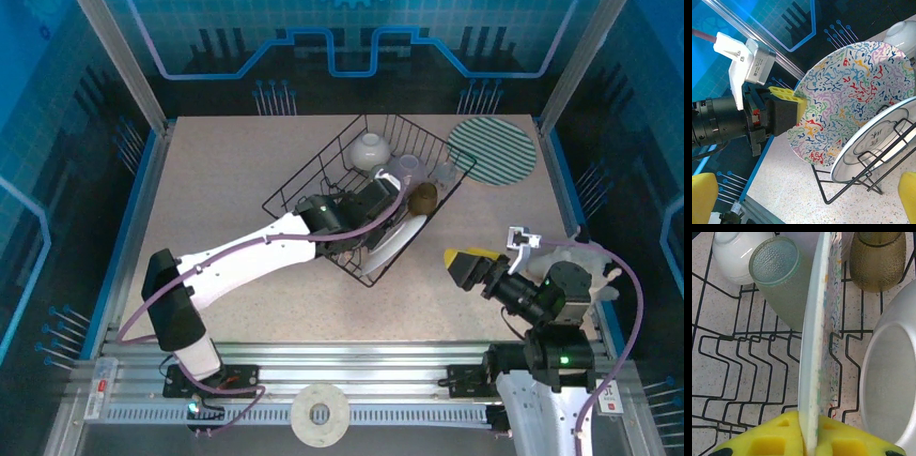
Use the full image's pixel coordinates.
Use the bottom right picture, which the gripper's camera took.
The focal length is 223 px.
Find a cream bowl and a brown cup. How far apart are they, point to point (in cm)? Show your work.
Cream bowl: at (740, 239), depth ≈ 32.7 cm
Brown cup: at (878, 248), depth ≈ 23.8 cm
Gap across the image ≈ 18.2 cm
Depth gap = 32.7 - 23.8 = 8.9 cm
Total distance = √(gap across the image² + depth gap²) = √(18.2² + 8.9²) = 20.3 cm
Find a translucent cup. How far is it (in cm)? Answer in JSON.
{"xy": [780, 271], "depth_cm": 22.1}
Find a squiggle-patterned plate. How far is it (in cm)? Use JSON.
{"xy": [820, 322], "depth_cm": 6.7}
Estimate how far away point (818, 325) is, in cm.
6.7
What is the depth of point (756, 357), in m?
0.353
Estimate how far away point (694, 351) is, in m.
0.407
